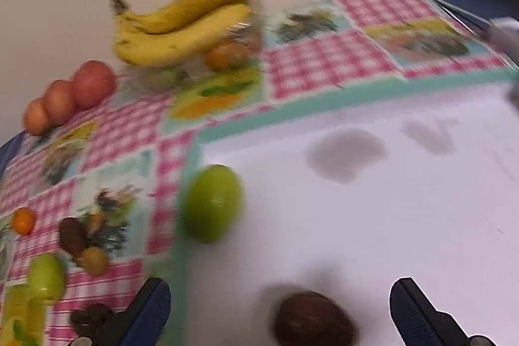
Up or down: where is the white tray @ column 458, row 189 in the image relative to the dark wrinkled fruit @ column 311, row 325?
Up

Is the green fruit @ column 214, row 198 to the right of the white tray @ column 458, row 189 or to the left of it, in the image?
Left

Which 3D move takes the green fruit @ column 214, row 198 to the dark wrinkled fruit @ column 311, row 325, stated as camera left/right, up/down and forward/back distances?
Right 56 mm, down 60 mm, back 53 mm

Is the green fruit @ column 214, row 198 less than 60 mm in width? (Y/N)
Y

